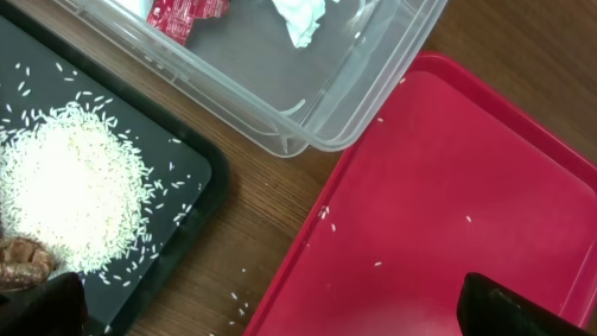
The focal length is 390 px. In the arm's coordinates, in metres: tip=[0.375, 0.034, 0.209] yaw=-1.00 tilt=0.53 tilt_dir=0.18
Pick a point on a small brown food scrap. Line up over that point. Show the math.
Small brown food scrap: at (14, 262)
Going straight down, the gripper lands at: (216, 206)
Error right in the picture ≈ -0.134 m
Error up in the picture ≈ -0.034 m
Picture right, in the arm's axes = (cos(yaw), sin(yaw)) = (cos(-1.00), sin(-1.00)) = (0.540, -0.841)
Picture up, in the arm's axes = (-sin(yaw), cos(yaw)) = (0.841, 0.540)
Move = error right × picture right + error up × picture up = -0.134 × (0.540, -0.841) + (-0.034) × (0.841, 0.540) = (-0.101, 0.094) m
New position = tip + move = (0.375, 0.034) + (-0.101, 0.094) = (0.274, 0.128) m
Length of the move = √((-0.101)² + 0.094²) = 0.138 m
Lined up already (within 0.02 m)? 0.138 ≥ 0.02, so no
